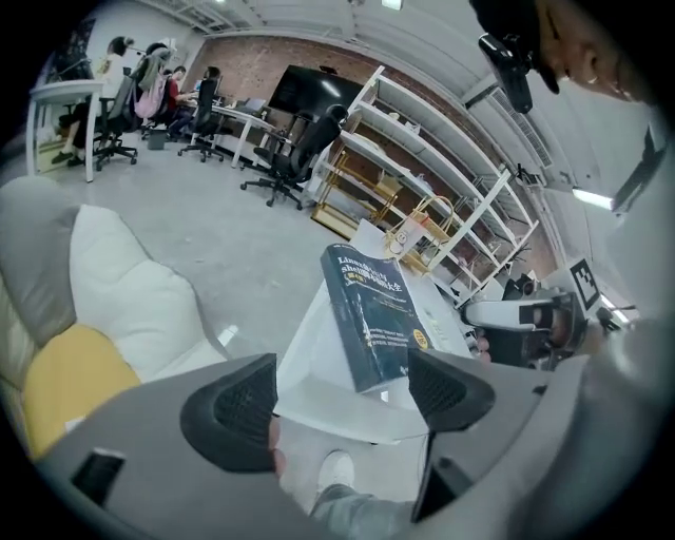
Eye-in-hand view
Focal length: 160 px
Input: Do you think the spot at pixel x=273, y=281 or the spot at pixel x=430, y=367 is closer to the camera? Answer in a sentence.
Output: The spot at pixel x=430, y=367 is closer.
Input: Do you think the spot at pixel x=218, y=160 or the spot at pixel x=288, y=220 is closer to the camera? Answer in a sentence.
Output: The spot at pixel x=288, y=220 is closer.
Input: Do you think the spot at pixel x=262, y=293 or the spot at pixel x=270, y=259 is closer to the camera? Answer in a sentence.
Output: The spot at pixel x=262, y=293 is closer.
Input: Estimate the camera's range to the spot at pixel x=320, y=166. Answer in a sentence.
Output: I'd estimate 165.2cm.
Input: Determine the distance from the spot at pixel x=262, y=293 to the spot at pixel x=218, y=160. Answer in a sentence.
Output: My estimate is 244.3cm.
Input: I'm wondering how far the spot at pixel x=430, y=367 is from the spot at pixel x=288, y=220. Answer in a sentence.
Output: That's roughly 149.9cm.
Input: dist the spot at pixel x=320, y=166 to the spot at pixel x=273, y=281? Tell me briefly.
Output: Best guess: 155.9cm.
